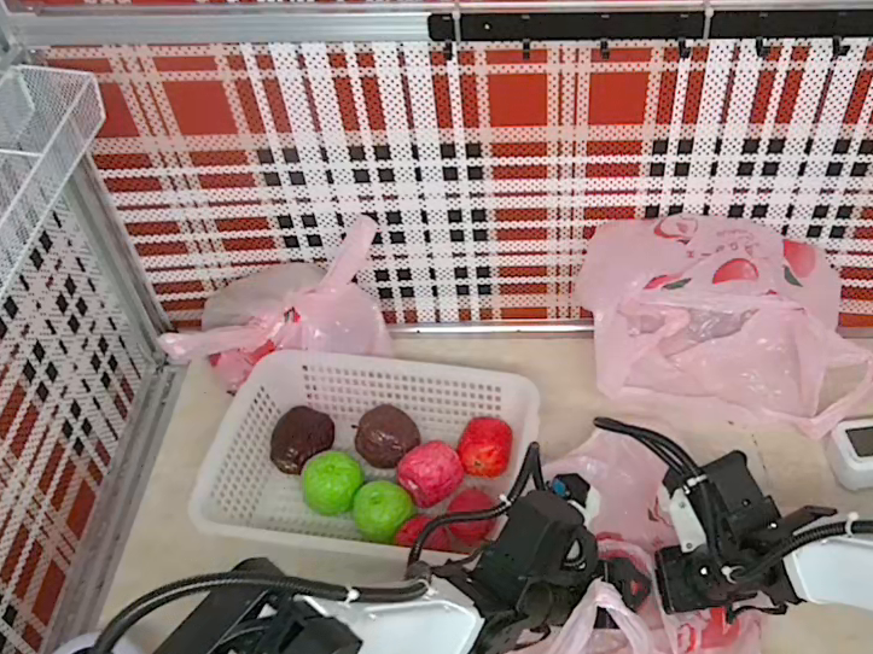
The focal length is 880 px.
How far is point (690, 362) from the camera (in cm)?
118.3
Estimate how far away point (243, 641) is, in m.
0.549
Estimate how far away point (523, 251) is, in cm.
120.2
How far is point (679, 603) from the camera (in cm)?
87.2
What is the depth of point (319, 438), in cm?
105.3
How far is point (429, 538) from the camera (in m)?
0.774
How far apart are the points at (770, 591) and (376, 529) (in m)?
0.453
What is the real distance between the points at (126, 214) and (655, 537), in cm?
77.2
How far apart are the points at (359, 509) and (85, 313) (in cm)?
44.7
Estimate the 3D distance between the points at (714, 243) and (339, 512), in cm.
55.0
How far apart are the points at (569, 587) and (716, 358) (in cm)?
48.0
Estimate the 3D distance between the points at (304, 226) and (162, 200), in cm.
17.4
